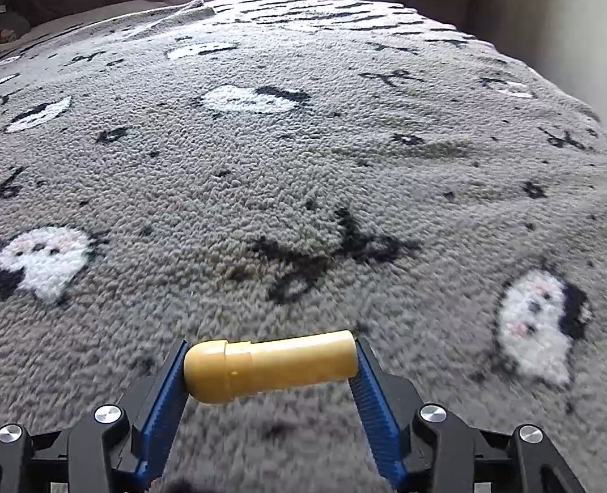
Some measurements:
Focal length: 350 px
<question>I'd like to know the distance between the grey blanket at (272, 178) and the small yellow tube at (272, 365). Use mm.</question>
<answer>150 millimetres</answer>
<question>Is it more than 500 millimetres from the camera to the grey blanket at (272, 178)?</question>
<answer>No</answer>
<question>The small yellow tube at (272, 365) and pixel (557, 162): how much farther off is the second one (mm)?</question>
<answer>195 millimetres</answer>
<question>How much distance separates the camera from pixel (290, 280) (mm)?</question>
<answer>175 millimetres</answer>
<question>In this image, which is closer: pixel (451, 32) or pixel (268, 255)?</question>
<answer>Pixel (268, 255)</answer>
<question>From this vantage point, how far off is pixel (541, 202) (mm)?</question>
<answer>244 millimetres</answer>
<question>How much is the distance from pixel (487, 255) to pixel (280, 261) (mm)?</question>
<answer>128 millimetres</answer>
